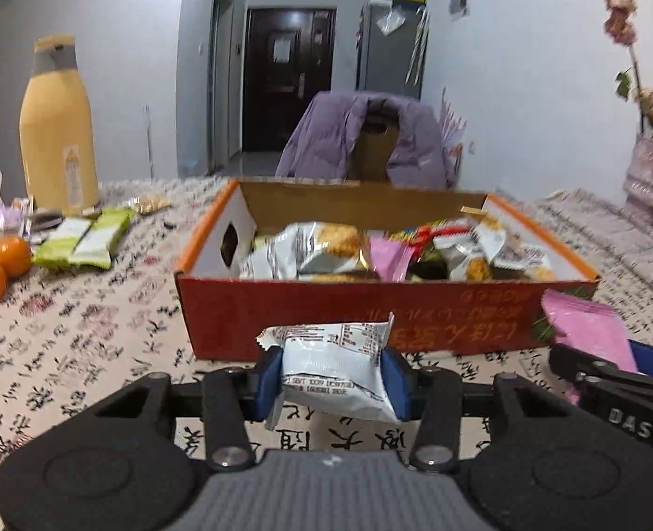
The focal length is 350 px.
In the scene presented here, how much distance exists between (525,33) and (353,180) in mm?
1069

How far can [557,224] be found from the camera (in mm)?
576

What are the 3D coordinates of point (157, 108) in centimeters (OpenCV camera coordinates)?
(-132.9, -123.0, 230.6)

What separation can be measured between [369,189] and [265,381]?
1.108 feet

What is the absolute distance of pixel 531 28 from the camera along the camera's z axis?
41.49 inches

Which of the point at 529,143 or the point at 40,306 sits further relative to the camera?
the point at 529,143

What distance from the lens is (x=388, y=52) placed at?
2584 mm

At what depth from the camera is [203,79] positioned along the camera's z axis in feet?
9.323

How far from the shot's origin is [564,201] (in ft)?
2.380

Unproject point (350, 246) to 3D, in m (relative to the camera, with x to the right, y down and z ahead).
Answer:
(0.018, -0.015, 0.274)

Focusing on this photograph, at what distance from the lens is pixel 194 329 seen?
0.218 m

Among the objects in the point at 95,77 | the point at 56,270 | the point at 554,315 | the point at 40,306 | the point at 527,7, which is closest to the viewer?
the point at 554,315

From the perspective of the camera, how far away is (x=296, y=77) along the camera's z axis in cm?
417.6

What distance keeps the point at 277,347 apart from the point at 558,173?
1307 mm

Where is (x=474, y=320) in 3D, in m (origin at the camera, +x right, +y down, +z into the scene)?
(0.105, 0.039, 0.231)

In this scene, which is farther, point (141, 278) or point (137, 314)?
point (141, 278)

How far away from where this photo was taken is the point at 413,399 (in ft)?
0.325

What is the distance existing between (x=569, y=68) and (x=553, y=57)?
121mm

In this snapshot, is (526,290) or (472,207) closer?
(526,290)

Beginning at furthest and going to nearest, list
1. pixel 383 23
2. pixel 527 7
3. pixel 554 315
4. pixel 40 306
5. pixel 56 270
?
pixel 383 23 > pixel 527 7 > pixel 56 270 > pixel 40 306 > pixel 554 315

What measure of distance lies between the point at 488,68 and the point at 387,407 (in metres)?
1.956

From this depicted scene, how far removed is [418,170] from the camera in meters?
1.159

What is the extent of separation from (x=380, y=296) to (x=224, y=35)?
4.229 metres
